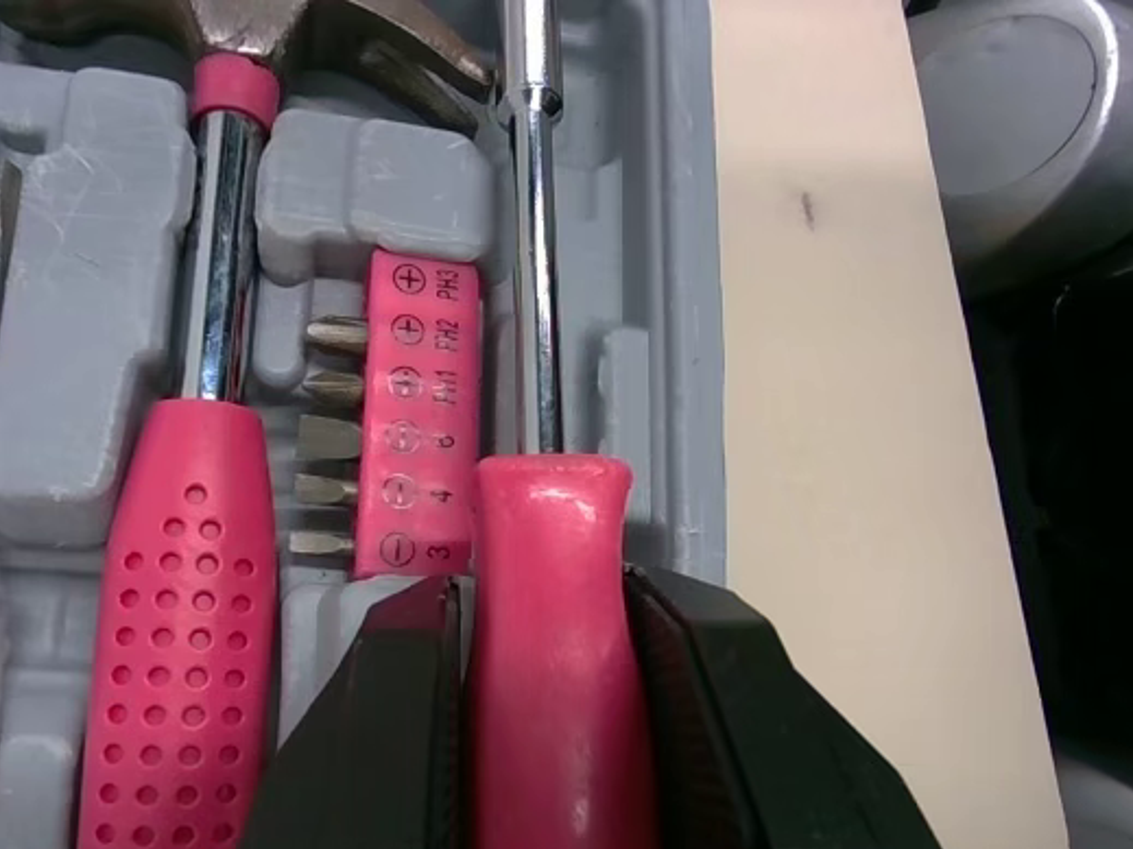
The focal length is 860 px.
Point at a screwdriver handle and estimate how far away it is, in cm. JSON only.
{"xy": [182, 666], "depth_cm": 9.9}
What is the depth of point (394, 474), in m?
0.11
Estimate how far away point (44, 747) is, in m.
0.10
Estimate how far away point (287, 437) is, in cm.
11.7
